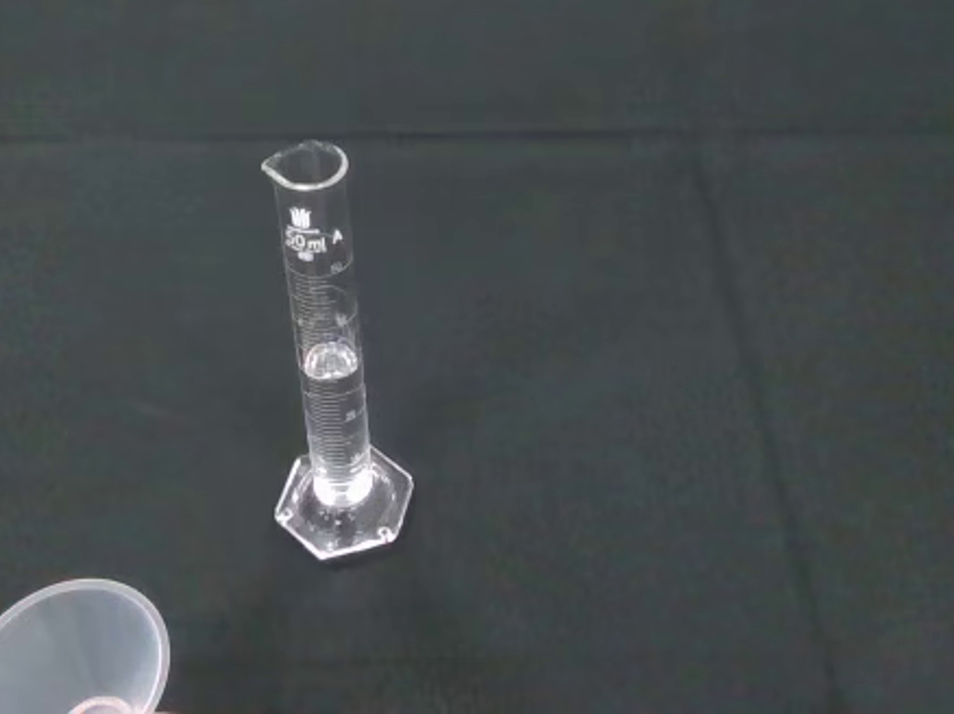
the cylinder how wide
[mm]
About 25 millimeters

